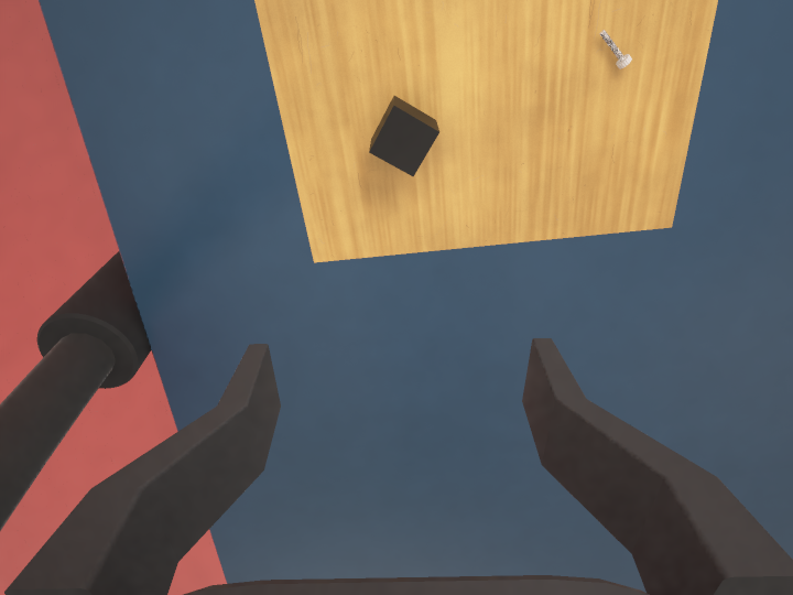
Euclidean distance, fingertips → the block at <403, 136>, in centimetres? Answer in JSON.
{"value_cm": 24.3}
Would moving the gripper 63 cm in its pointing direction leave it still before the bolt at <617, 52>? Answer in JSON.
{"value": false}
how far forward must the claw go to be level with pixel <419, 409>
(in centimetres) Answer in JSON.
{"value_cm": 27.4}
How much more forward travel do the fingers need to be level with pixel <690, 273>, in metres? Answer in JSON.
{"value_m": 0.275}
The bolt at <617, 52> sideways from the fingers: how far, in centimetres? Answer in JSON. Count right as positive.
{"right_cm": 15.1}
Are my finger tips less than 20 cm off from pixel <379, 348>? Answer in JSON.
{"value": false}
